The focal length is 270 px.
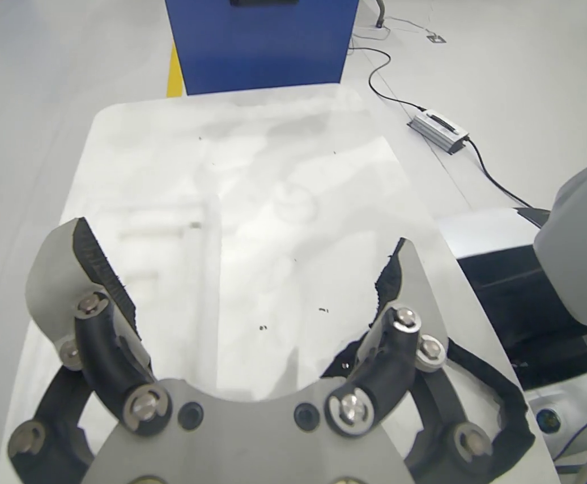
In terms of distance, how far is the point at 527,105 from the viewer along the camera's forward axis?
1.778 meters

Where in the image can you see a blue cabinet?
(261, 6)

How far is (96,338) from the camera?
0.067 metres

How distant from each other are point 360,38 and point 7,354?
2801 millimetres

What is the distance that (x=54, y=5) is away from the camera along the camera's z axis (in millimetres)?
2113

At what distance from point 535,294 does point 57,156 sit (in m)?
1.942

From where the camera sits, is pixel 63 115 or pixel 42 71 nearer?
pixel 63 115

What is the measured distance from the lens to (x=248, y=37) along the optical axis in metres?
0.554

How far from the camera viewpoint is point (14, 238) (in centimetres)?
95.9

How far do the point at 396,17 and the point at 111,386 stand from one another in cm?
316.1

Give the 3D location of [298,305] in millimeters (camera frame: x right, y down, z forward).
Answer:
(6, 83, 364)

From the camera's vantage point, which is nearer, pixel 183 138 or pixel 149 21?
pixel 183 138

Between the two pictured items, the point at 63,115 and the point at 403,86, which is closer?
the point at 63,115

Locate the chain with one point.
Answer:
(513, 405)

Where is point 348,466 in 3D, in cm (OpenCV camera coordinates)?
(1.1, 4.4, 5.5)

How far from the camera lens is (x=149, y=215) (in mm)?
375

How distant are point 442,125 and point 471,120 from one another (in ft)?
1.064

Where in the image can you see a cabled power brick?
[437,129]

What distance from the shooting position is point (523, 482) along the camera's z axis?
290mm

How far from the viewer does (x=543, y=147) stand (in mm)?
1575
